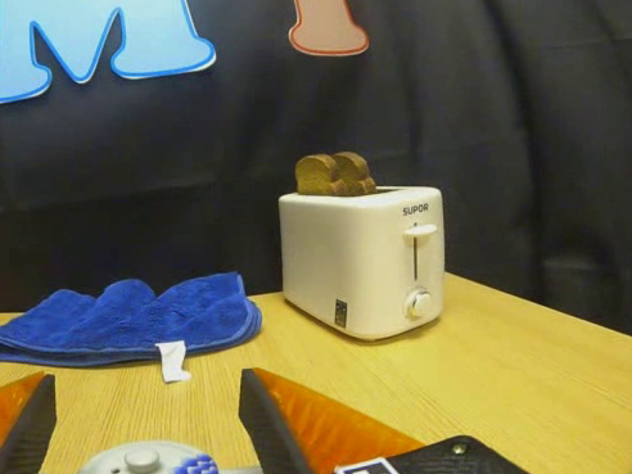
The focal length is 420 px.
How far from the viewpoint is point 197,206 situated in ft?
2.02

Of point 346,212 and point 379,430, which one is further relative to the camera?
point 346,212

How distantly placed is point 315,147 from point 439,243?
1.074 feet

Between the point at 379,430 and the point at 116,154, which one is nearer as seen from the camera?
the point at 379,430

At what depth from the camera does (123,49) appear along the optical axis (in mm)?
540

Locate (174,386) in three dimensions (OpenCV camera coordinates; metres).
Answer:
(-0.113, 0.152, 0.332)

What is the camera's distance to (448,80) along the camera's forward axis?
734 mm

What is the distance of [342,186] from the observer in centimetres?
49.9

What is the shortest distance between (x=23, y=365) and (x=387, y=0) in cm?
94.0

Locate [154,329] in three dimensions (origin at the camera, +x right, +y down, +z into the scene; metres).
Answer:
(-0.158, 0.111, 0.394)

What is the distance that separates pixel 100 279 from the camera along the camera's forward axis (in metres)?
0.57

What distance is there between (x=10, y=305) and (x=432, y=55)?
931 millimetres

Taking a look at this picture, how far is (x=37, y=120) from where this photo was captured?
1.656 feet

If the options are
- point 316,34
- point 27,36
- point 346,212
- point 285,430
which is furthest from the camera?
point 316,34

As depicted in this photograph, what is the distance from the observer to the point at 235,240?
0.64 metres

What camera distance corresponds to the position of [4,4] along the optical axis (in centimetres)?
45.8

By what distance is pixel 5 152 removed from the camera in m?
0.49

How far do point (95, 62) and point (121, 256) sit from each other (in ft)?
1.18

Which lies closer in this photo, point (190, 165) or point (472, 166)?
point (190, 165)

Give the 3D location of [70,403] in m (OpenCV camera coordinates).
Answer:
(-0.183, 0.164, 0.272)

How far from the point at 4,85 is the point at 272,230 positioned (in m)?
0.52

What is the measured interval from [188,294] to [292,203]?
7.59 inches

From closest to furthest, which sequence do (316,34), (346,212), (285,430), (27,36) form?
(285,430)
(346,212)
(27,36)
(316,34)
